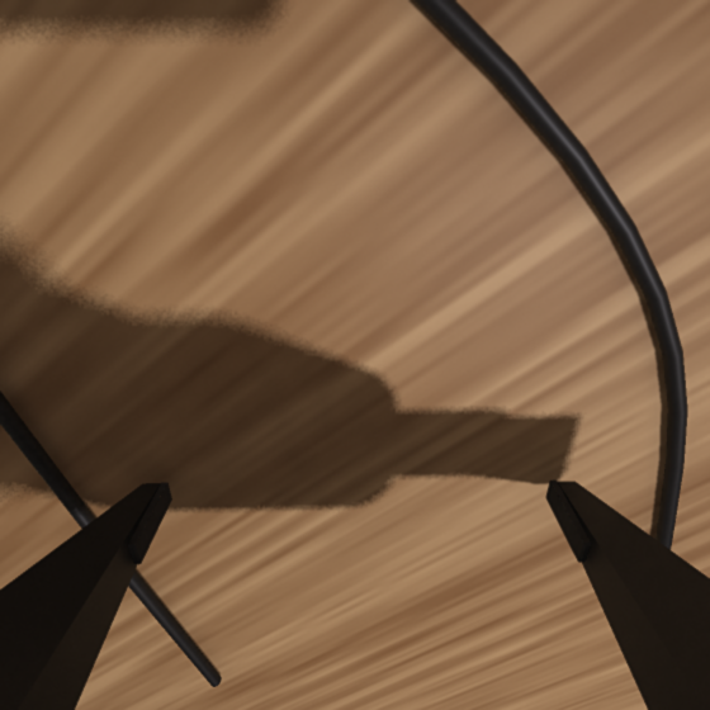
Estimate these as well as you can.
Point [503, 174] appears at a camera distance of 3.1 in.
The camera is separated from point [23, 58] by 2.7 in.
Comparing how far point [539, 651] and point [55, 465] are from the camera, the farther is point [539, 651].
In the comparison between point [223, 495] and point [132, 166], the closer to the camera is point [132, 166].
